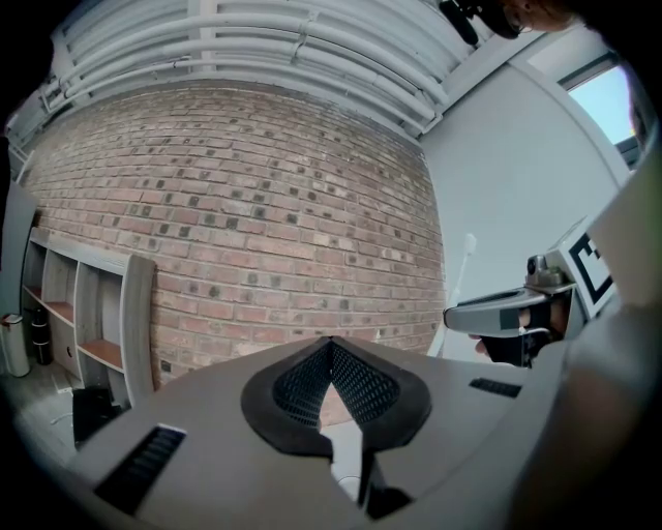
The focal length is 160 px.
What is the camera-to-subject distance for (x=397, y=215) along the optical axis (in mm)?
765

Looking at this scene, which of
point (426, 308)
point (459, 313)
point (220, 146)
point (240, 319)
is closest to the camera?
point (459, 313)

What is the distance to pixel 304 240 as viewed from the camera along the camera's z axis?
557mm

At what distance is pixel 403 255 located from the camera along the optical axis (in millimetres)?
732

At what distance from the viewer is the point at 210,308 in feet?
1.339

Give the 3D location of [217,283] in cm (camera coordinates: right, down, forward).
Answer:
(-35.4, 6.0, 43.0)

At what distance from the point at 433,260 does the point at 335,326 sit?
2.298ft

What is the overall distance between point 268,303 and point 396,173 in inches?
38.78

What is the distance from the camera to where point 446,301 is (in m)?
0.819

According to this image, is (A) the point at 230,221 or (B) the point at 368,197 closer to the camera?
(A) the point at 230,221

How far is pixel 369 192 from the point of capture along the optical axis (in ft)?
2.365

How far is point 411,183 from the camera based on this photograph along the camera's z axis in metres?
0.876

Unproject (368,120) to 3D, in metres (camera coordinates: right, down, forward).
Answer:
(0.279, -1.035, 0.875)

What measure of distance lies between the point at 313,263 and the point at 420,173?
105.6cm

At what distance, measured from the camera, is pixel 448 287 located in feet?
2.723

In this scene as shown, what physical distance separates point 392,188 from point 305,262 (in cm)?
64.9

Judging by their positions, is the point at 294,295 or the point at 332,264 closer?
the point at 294,295

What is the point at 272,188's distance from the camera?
21.34 inches

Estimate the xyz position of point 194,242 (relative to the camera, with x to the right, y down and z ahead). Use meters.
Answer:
(-0.442, -0.070, 0.417)

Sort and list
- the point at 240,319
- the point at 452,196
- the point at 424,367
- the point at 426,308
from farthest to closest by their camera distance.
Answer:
1. the point at 452,196
2. the point at 426,308
3. the point at 240,319
4. the point at 424,367

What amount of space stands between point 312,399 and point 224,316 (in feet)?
1.563

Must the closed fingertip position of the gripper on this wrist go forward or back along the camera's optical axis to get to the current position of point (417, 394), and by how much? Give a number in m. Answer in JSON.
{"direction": "back", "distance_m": 0.070}

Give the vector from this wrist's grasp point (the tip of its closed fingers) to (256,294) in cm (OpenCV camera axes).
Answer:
(-24.5, 4.4, 35.9)

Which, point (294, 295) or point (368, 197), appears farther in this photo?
point (368, 197)

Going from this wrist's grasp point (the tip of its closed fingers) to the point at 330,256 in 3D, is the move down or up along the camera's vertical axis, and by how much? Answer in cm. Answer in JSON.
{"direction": "up", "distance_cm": 8.3}

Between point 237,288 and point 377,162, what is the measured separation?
93.9cm

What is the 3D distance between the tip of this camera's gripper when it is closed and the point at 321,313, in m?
0.445
